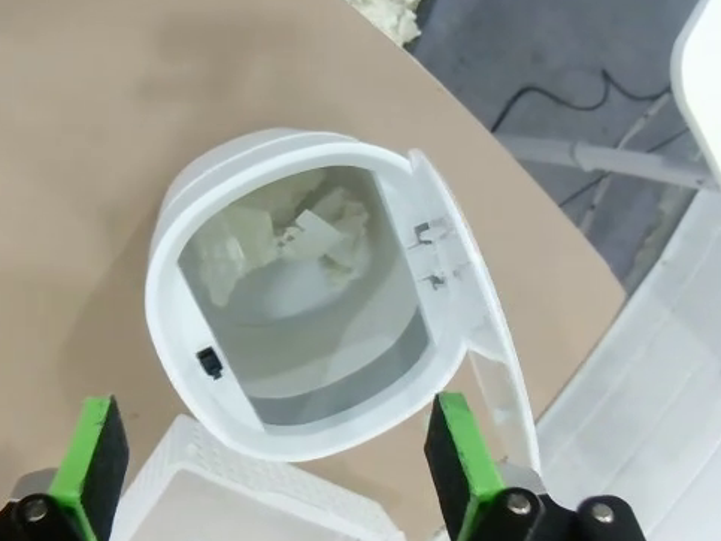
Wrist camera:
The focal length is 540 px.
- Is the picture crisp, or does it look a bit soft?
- A bit soft
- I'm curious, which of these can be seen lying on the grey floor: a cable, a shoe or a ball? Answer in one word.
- Cable
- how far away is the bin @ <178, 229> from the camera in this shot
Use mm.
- 187mm from the camera.
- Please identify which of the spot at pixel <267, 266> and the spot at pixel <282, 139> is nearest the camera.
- The spot at pixel <282, 139>.
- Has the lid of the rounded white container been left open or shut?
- Left open
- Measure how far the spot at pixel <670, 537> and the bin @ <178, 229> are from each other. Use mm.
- Close to 1353mm.
